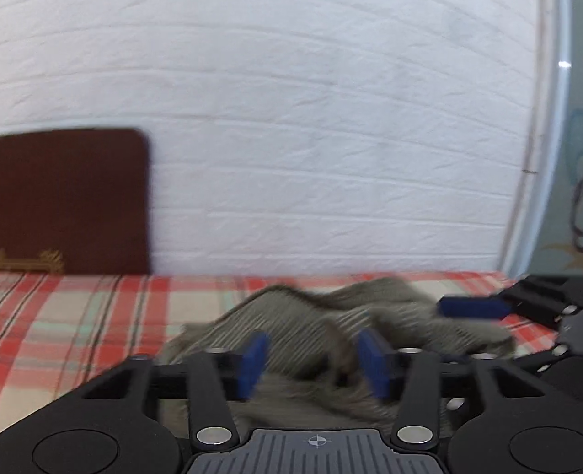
For the point at column 346, row 169 and the point at column 171, row 144, whose distance to the camera is larger?
Answer: The point at column 346, row 169.
For the point at column 513, row 260 and the point at column 481, row 308, whose distance to the camera is larger?
Answer: The point at column 513, row 260.
For the point at column 489, row 422 and the point at column 473, row 13, whose distance to the camera is larger?
Answer: The point at column 473, row 13.
depth from camera for the point at column 377, row 54
Answer: 51.4 centimetres.
In three-dimensional space, how far apart are the point at column 489, row 422 and the point at column 513, row 260?
Answer: 85.1 centimetres.
